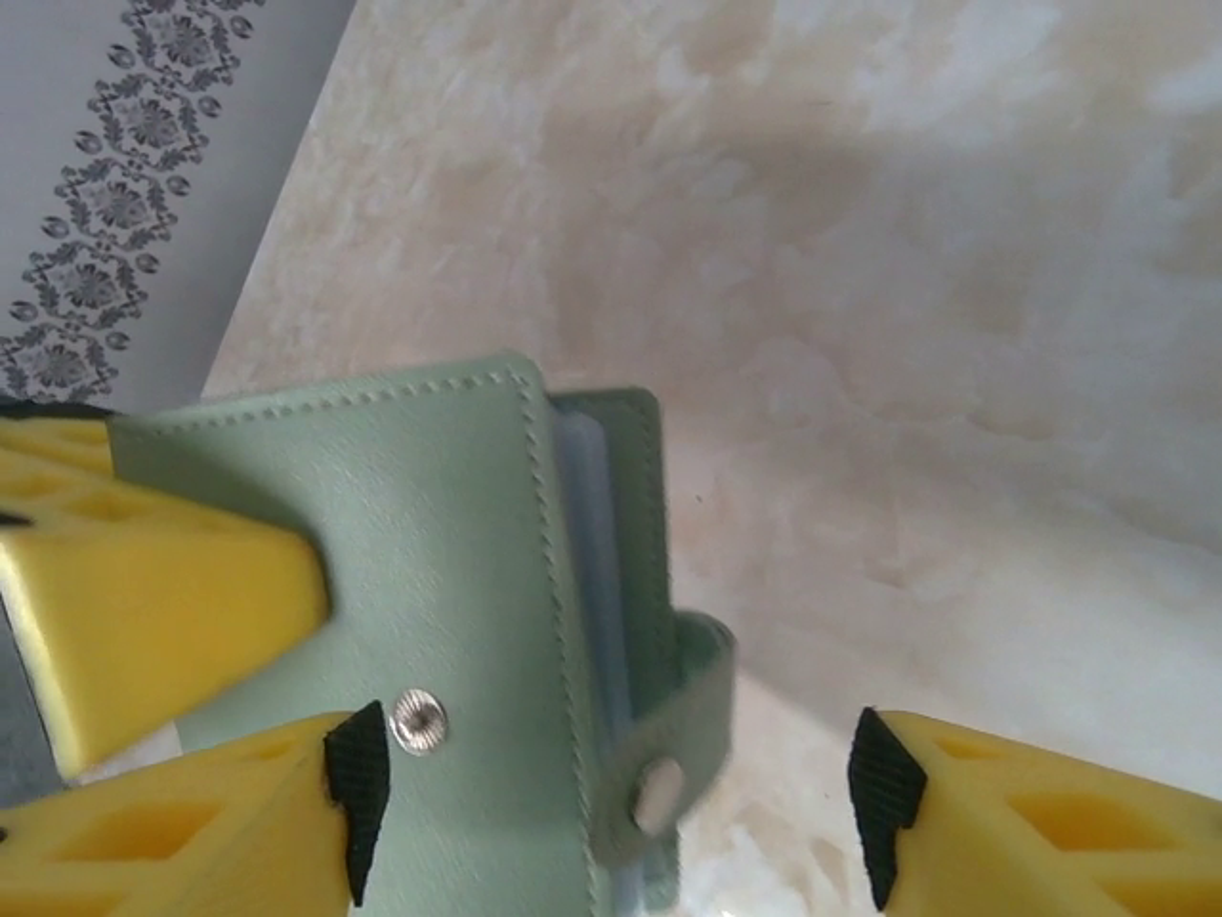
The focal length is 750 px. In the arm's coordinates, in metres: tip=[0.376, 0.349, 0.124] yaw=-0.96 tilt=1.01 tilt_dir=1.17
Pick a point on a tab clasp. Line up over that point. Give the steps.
Tab clasp: at (659, 789)
Where the gripper would land: (649, 749)
Offset right in the image ≈ -0.001 m
Offset up in the image ≈ -0.004 m
Image right, in the arm's axes = (cos(yaw), sin(yaw)) = (cos(-0.96), sin(-0.96)) = (0.574, -0.819)
Image up, in the arm's axes = (-sin(yaw), cos(yaw)) = (0.819, 0.574)
Move = offset right × image right + offset up × image up = -0.001 × (0.574, -0.819) + (-0.004) × (0.819, 0.574) = (-0.004, -0.001) m
Goal = tip + move = (0.376, 0.349) + (-0.004, -0.001) = (0.372, 0.348) m
Length of the move = √((-0.004)² + (-0.001)²) = 0.004 m
Already lined up (within 0.02 m)? 0.004 < 0.02, so yes
